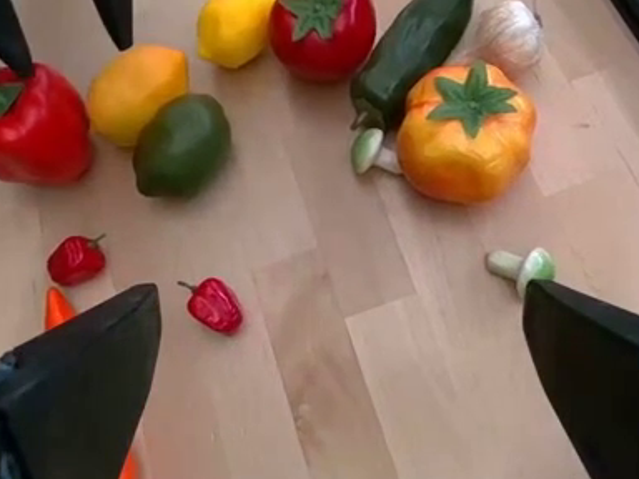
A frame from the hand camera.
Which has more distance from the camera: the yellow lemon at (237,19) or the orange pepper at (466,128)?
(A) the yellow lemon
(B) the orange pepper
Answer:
(A)
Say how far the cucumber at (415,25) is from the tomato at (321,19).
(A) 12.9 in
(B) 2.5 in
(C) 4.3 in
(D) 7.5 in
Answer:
(B)
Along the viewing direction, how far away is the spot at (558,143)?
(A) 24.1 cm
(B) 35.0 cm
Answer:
(B)
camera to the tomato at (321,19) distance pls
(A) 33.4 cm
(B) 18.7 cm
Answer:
(A)
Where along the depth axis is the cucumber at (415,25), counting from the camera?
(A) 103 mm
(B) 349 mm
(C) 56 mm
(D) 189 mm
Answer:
(B)
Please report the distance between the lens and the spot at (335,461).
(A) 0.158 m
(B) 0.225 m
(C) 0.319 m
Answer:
(C)
